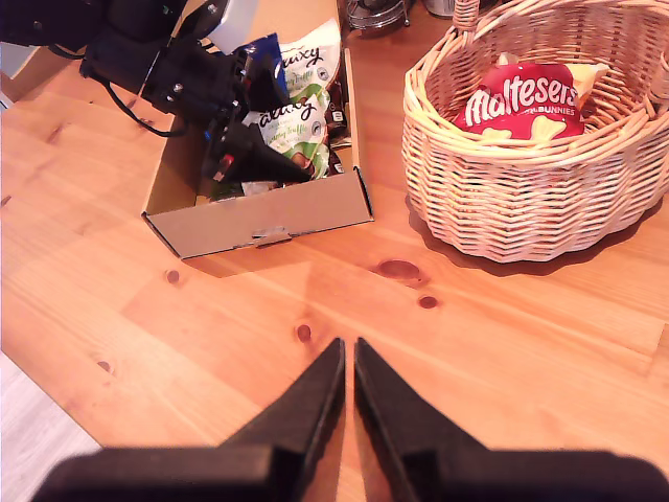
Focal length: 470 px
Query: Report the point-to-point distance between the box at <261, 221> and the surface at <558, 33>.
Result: about 11.7 inches
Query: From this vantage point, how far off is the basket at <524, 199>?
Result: about 11.7 inches
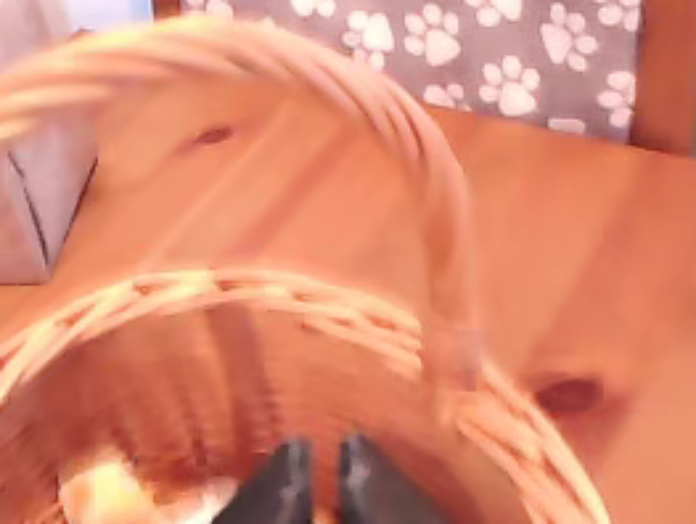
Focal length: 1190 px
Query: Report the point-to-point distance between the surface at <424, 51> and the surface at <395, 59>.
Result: about 0.8 inches
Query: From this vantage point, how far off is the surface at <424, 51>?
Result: about 23.7 inches
